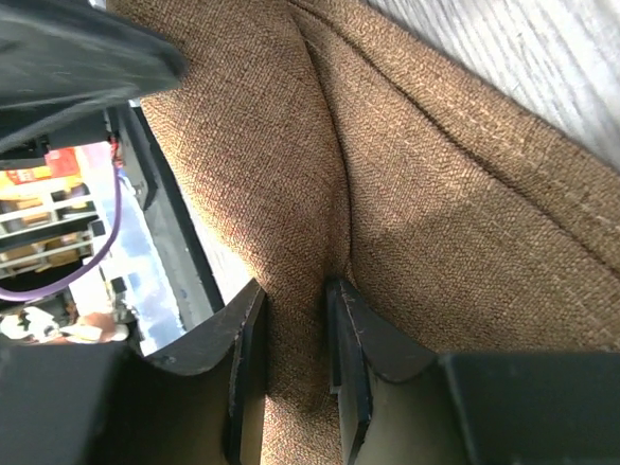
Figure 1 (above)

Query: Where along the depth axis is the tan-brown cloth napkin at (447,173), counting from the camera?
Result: Approx. 0.099 m.
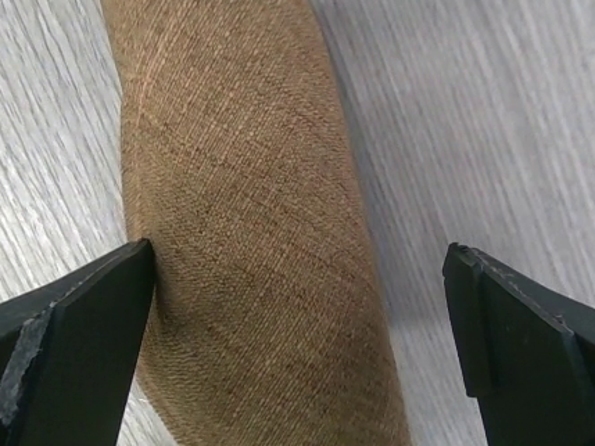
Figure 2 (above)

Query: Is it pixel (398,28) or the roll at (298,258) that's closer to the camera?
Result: The roll at (298,258).
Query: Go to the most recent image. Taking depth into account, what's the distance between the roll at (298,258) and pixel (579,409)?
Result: Approx. 0.071 m.
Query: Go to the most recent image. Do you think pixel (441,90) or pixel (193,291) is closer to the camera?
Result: Pixel (193,291).
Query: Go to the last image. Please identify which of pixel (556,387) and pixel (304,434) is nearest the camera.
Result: Pixel (556,387).
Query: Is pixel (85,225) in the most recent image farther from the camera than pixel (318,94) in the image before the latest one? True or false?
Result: True.
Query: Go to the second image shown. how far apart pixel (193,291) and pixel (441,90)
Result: Approx. 0.097 m.
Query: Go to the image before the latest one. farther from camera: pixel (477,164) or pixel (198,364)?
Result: Pixel (477,164).
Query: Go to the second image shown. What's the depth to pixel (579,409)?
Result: Approx. 0.081 m.
